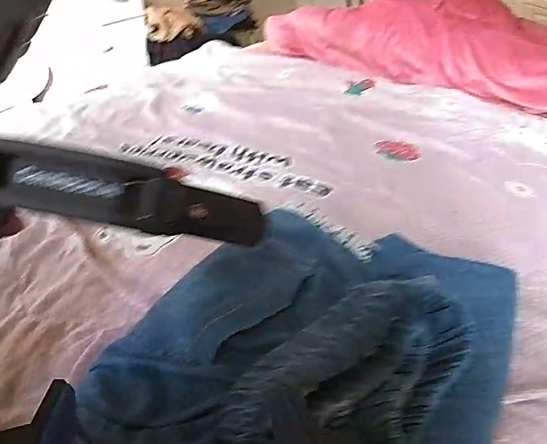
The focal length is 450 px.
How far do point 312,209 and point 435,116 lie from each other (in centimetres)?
33.4

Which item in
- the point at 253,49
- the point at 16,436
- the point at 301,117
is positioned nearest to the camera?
the point at 16,436

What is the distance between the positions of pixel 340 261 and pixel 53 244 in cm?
23.1

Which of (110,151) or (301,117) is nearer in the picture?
(110,151)

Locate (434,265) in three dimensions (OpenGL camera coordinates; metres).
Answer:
(0.110, -0.026, -0.289)

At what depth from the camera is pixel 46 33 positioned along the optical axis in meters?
1.346

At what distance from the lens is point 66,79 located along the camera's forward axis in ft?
4.699

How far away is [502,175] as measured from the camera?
0.454 m

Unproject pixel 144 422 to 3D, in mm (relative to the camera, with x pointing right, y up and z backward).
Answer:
(-58, -94, -188)

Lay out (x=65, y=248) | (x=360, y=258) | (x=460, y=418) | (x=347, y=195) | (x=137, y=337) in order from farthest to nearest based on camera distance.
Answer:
(x=347, y=195)
(x=65, y=248)
(x=360, y=258)
(x=137, y=337)
(x=460, y=418)

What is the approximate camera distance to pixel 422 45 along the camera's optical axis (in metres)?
0.801

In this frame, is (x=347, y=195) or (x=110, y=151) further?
(x=110, y=151)

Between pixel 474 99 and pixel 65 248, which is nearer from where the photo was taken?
pixel 65 248

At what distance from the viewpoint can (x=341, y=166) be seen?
1.501 feet

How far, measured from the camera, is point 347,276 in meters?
0.264

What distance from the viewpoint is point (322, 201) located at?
0.395m

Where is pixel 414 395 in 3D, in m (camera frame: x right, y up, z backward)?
(0.069, -0.077, -0.190)

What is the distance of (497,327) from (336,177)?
23.5 cm

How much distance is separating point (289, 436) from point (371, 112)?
573 mm

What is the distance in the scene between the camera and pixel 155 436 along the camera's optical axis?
0.182 metres

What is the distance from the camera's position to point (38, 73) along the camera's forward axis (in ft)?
4.315

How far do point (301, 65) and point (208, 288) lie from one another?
0.644 metres

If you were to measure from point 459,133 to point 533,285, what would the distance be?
0.315m
